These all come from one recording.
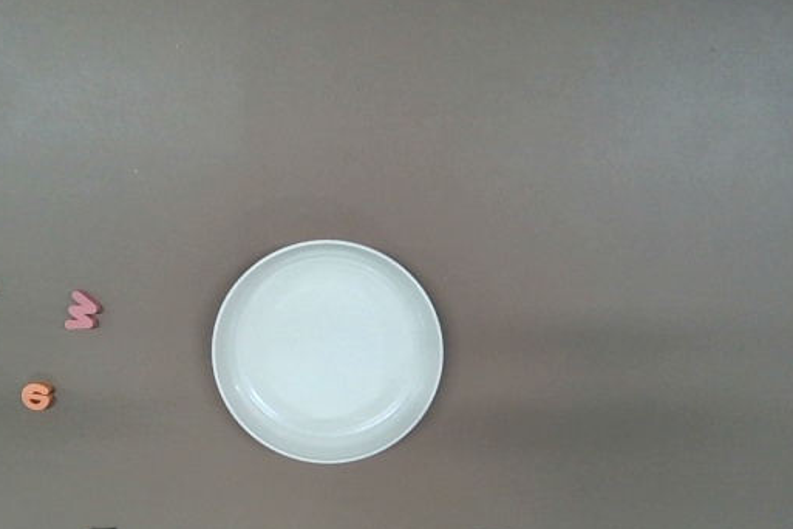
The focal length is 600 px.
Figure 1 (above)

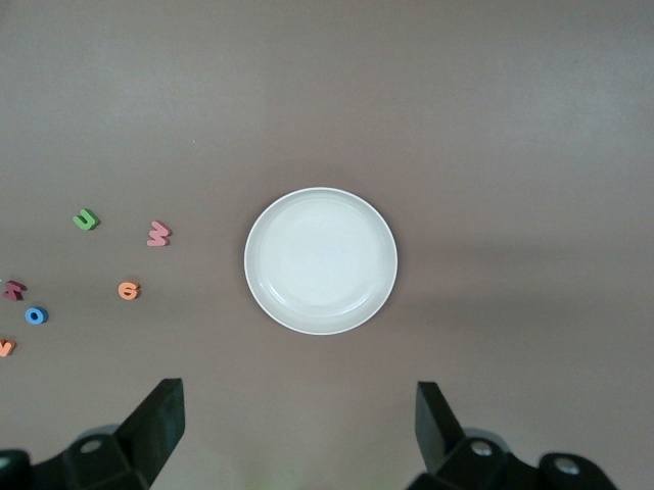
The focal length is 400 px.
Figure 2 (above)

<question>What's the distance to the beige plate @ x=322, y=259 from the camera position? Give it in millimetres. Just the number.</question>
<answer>532</answer>
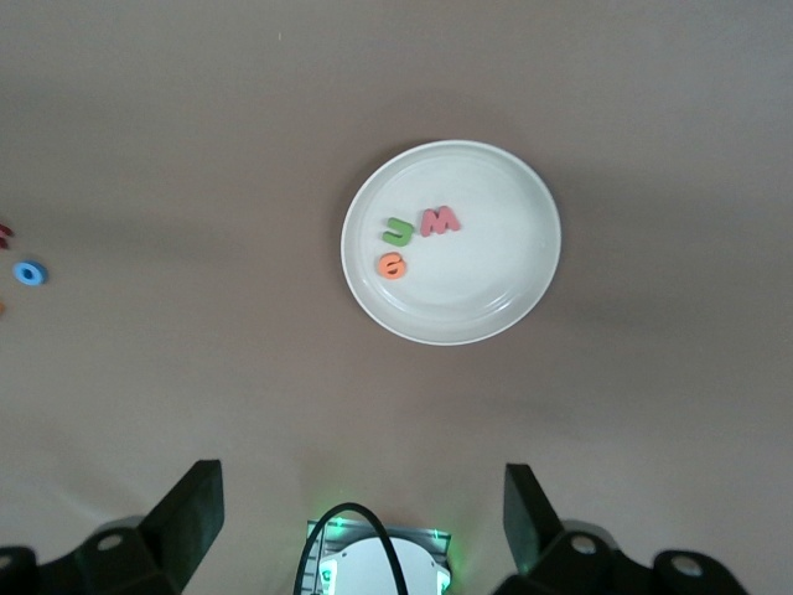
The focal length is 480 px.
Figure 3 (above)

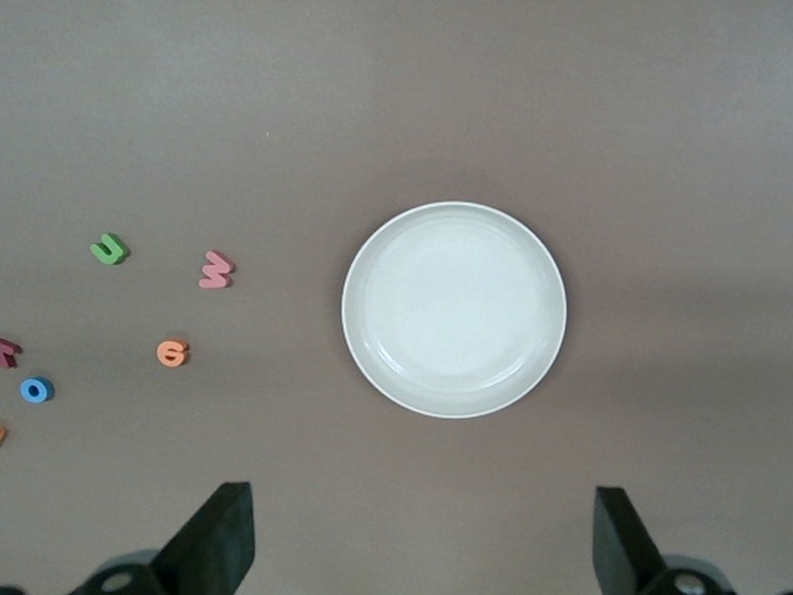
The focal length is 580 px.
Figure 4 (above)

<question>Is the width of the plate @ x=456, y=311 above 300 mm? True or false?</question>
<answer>false</answer>
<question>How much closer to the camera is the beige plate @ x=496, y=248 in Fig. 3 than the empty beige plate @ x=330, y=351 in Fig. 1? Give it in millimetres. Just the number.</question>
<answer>79</answer>
